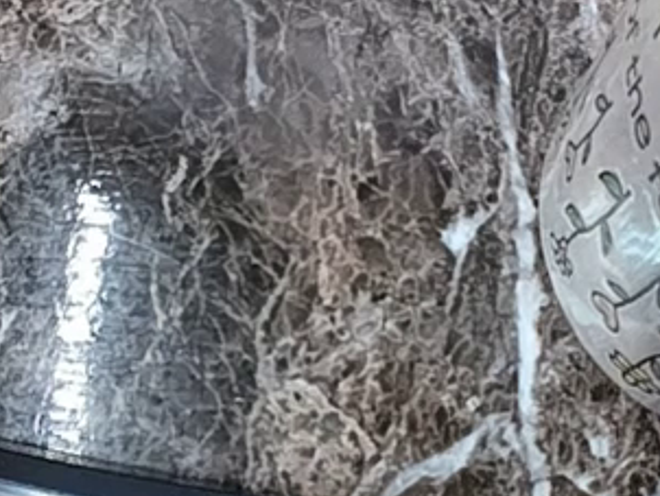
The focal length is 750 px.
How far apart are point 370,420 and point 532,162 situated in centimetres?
6.5

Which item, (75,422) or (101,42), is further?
(101,42)

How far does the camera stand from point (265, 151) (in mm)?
159

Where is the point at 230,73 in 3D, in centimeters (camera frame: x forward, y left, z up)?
(16.4, 2.2, 3.9)

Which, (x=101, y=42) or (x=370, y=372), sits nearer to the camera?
(x=370, y=372)

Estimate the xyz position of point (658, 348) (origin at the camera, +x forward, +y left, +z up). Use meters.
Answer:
(0.110, -0.052, -0.015)

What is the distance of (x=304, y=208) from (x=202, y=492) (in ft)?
0.20

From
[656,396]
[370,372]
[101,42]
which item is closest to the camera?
[656,396]

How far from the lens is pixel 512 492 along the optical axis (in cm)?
13.9

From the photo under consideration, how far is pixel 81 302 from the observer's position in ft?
0.49

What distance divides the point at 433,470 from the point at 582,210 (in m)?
0.06

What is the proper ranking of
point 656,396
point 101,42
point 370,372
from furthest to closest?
point 101,42 → point 370,372 → point 656,396

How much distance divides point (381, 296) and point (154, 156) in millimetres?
58

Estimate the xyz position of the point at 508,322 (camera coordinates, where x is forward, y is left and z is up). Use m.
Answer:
(0.148, -0.036, -0.015)

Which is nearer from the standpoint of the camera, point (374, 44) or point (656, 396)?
point (656, 396)

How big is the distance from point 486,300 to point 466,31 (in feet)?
0.20

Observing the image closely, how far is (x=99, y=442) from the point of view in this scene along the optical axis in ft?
0.47

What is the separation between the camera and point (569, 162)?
0.12 metres

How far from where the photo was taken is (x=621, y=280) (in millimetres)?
111

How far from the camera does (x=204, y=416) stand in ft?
0.47

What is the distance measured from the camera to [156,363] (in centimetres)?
14.7

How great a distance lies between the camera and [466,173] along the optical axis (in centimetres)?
15.7

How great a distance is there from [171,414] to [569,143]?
0.301 ft
